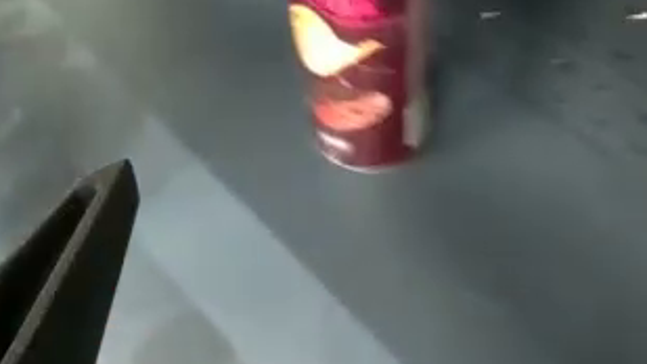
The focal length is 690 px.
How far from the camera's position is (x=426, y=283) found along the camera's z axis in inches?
13.57

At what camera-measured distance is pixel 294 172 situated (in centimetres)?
38.8

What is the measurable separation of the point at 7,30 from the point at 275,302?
0.282 meters

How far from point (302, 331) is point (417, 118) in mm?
123

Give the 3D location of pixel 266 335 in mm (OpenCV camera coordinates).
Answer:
(-28, 77, 341)

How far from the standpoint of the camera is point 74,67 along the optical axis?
0.451 metres

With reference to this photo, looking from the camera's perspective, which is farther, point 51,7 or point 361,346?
point 51,7

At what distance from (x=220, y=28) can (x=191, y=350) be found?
0.212 metres

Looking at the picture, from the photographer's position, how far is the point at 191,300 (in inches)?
14.05

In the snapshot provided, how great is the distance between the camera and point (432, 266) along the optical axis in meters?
0.349

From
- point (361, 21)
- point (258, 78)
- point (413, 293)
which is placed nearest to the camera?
point (361, 21)

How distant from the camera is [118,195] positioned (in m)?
0.116

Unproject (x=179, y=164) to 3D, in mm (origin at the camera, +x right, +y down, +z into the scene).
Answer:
(-83, -10, 400)

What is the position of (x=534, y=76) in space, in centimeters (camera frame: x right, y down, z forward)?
(11.5, -5.7, 37.0)

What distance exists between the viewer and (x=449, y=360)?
0.321m

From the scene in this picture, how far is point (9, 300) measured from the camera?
0.092 m

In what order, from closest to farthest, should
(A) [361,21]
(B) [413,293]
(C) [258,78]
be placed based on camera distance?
1. (A) [361,21]
2. (B) [413,293]
3. (C) [258,78]

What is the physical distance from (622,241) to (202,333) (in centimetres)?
21.8

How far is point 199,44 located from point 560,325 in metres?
0.276

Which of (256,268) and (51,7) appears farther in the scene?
(51,7)

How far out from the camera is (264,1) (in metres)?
0.456

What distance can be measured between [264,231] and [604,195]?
7.10 inches

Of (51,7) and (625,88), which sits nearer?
(625,88)
